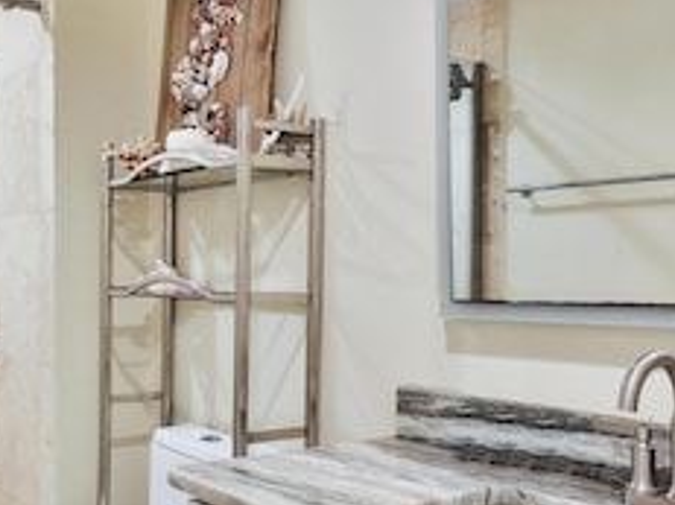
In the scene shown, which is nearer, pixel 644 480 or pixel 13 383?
pixel 644 480

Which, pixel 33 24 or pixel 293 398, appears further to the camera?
pixel 33 24

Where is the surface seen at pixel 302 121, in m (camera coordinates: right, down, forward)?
(-0.09, -0.29, 1.92)

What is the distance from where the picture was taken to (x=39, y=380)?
2.23m

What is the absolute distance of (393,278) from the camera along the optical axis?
175cm

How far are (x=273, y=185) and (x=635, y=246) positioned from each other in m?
0.86

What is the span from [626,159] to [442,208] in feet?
1.05

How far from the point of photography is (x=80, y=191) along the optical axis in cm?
223

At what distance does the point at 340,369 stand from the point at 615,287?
61cm

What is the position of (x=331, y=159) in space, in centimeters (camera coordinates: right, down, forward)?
(-3, -20, 188)

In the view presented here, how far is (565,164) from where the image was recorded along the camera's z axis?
4.99 ft

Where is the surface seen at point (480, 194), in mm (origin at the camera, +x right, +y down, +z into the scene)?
(234, -102, 1607)

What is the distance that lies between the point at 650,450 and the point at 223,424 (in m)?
1.13

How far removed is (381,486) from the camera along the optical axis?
1299 millimetres

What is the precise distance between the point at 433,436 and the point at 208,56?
114 cm

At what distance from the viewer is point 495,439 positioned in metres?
1.53

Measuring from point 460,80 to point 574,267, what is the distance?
406 millimetres

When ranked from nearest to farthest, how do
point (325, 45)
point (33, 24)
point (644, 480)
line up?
point (644, 480)
point (325, 45)
point (33, 24)

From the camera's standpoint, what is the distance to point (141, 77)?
238 centimetres

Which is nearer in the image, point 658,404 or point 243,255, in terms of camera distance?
point 658,404

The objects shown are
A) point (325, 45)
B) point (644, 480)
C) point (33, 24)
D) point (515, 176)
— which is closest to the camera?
point (644, 480)

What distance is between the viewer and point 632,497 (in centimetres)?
128

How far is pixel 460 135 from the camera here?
64.4 inches
